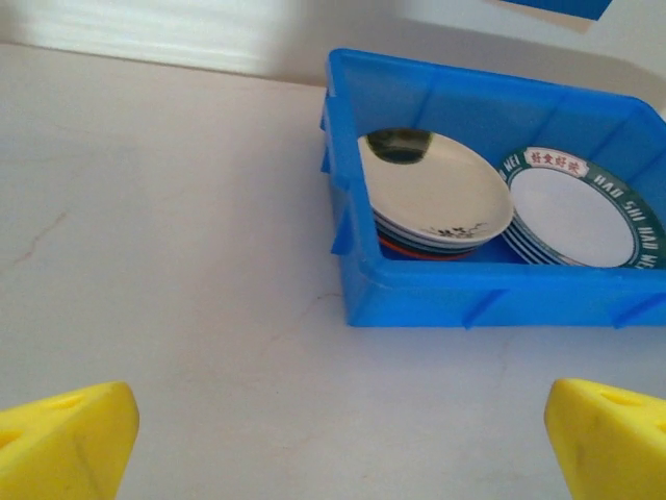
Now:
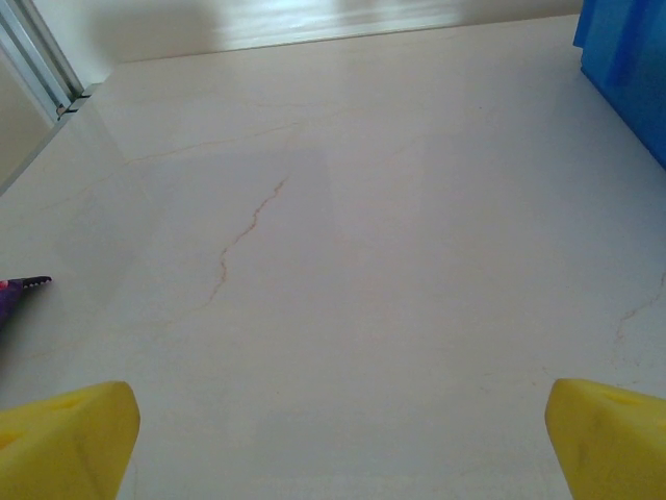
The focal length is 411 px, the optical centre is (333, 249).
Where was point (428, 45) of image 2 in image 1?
[226, 92]
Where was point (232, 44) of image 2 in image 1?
[44, 39]
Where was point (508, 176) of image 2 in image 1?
[240, 232]
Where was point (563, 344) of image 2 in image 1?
[228, 356]
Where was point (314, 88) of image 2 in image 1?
[116, 117]
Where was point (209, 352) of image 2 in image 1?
out of view
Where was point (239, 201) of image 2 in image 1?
[24, 227]
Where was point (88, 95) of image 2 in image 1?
out of view
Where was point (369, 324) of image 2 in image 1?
[109, 339]
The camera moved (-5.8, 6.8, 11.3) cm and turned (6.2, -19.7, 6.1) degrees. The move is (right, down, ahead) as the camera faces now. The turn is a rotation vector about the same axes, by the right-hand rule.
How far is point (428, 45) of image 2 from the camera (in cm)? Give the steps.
In image 1: (226, 92)
Lens distortion: small
Without the rotation = (226, 92) rotated by (-6.2, 19.7, -6.1) degrees = (358, 150)
Shift in y = 150 − 45 = 105 px
Pixels from centre = 150 − 249 = -99 px
Depth = (focal length × move down − pixels from centre × move ahead) / shift = (411 × 6.8 − (-99) × 11.3) / 105 = (2794.8 − (-1118.7)) / 105 = 3913.5 / 105 = 37.3 cm
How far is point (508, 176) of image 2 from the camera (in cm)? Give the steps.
In image 1: (240, 232)
Lens distortion: small
Without the rotation = (240, 232) rotated by (-6.2, 19.7, -6.1) degrees = (384, 279)
Shift in x = 384 − 508 = -124 px
Pixels from centre = 384 − 333 = 51 px
Depth = (focal length × move right − pixels from centre × move ahead) / shift = (411 × (-5.8) − 51 × 11.3) / (-124) = (-2383.8 − 576.3) / (-124) = -2960.1 / (-124) = 23.9 cm
